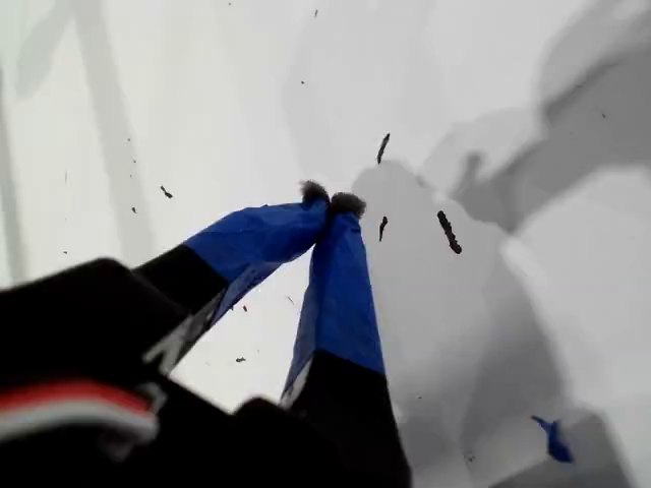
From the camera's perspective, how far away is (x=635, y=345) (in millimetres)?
136

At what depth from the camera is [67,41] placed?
305 millimetres

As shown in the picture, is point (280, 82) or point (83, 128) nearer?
point (280, 82)

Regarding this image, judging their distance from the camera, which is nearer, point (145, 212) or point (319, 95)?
point (319, 95)

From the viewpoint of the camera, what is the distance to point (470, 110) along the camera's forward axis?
15.6 cm

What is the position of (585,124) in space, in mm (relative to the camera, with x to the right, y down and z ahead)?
(72, -33, 138)

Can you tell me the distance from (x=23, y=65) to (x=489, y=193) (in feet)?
1.086

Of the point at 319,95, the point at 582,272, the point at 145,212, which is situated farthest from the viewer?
the point at 145,212

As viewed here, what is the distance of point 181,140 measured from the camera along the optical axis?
251 millimetres

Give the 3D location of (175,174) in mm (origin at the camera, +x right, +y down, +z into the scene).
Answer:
(-75, -36, 257)

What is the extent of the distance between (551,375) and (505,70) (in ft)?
0.301

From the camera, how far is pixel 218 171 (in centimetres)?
23.5

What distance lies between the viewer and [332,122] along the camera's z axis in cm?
19.0

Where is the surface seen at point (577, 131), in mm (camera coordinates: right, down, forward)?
(70, -31, 139)

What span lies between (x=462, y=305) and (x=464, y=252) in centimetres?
1.8

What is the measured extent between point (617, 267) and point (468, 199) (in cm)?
4.6

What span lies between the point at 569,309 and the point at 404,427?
7.5cm

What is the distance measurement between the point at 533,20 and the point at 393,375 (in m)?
0.124

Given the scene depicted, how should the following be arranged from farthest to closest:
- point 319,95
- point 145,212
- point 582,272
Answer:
1. point 145,212
2. point 319,95
3. point 582,272

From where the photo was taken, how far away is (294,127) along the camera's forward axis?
0.663ft

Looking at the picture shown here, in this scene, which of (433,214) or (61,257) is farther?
(61,257)

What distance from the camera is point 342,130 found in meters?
0.187

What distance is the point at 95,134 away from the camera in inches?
11.73
